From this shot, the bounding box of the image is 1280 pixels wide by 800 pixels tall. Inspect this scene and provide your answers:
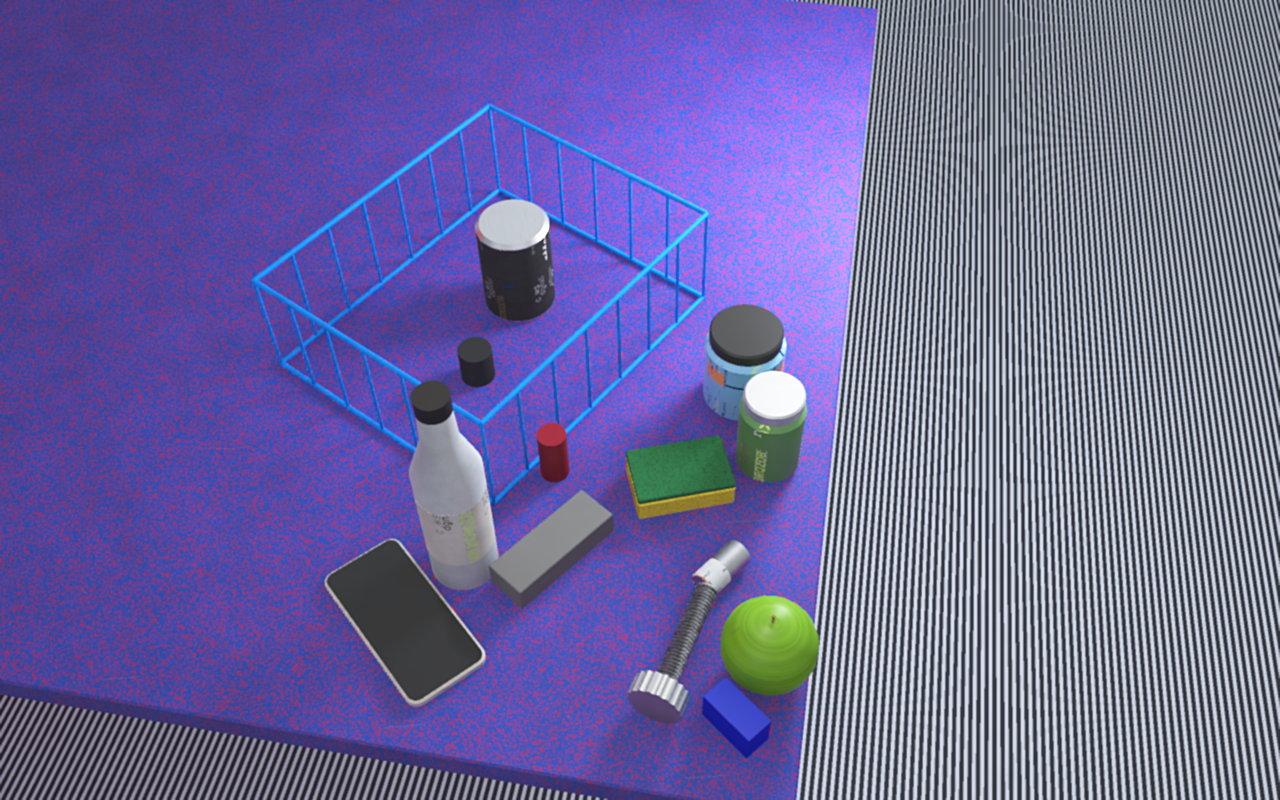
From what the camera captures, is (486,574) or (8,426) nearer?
(486,574)

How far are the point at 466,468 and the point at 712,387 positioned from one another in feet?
0.987

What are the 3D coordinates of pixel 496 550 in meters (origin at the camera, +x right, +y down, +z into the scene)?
(-0.127, 0.133, 1.111)

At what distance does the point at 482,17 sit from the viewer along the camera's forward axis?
5.490 feet

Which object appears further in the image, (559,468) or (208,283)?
(208,283)

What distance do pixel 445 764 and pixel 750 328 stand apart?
18.67 inches

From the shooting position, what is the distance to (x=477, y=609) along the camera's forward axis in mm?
1095

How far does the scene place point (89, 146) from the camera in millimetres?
1506

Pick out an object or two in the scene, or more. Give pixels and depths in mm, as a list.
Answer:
- phone (405, 622): 1078 mm
- bottle (450, 493): 1000 mm

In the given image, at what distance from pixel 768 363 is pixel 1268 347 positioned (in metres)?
1.541

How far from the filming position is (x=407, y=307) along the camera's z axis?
4.364ft

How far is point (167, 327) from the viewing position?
131.4cm

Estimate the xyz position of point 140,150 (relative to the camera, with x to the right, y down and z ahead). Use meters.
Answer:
(-0.596, -0.298, 1.500)

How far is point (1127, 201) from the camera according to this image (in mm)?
2570

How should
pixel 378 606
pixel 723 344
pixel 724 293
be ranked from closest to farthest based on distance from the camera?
1. pixel 378 606
2. pixel 723 344
3. pixel 724 293

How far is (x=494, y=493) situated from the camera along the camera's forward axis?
1.175 metres

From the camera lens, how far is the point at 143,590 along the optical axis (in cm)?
111.0

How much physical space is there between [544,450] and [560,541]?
0.090 m
